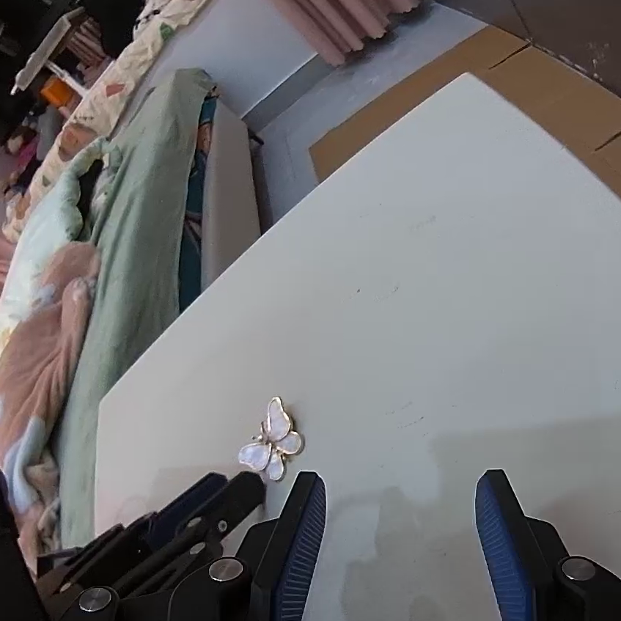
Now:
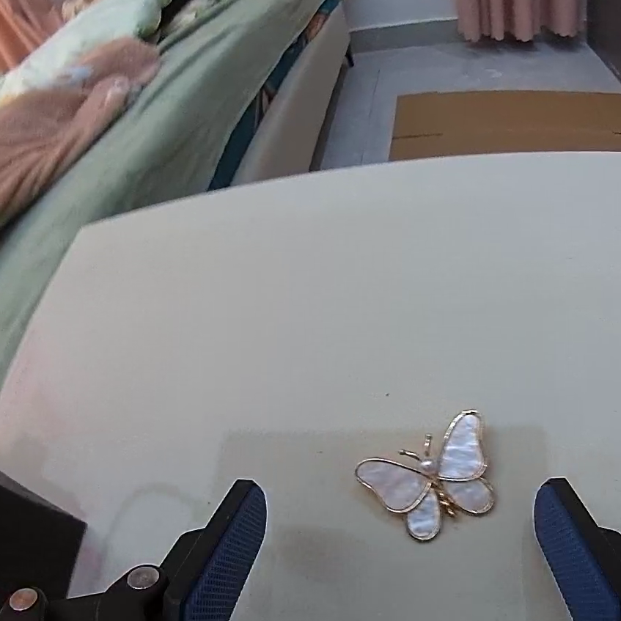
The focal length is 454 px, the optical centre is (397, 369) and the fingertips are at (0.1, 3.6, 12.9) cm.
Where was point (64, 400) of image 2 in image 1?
[137, 511]
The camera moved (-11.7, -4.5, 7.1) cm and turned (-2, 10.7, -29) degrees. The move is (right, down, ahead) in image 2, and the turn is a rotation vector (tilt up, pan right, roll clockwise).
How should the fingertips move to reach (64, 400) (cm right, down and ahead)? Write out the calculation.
Same point in image 1: (137, 511)
Lens distortion: too large to triangulate
Estimated depth ≈ 17.3 cm
Right of the camera ≈ -15.9 cm
Down from the camera ≈ 1.5 cm
From the fingertips = (right, down, depth) - fingertips = (-15.9, 1.5, 17.3) - (0.1, 3.6, 12.9) = (-16.0, -2.1, 4.4) cm
Between the fingers? no
